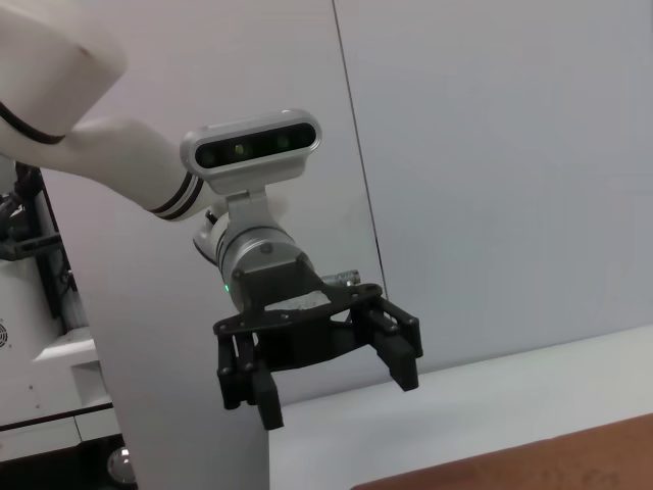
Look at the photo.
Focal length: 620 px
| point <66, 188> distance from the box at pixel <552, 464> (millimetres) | 631 |
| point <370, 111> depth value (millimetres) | 777 |
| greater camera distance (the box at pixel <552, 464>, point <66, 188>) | point <66, 188> |
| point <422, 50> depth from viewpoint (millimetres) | 771 |
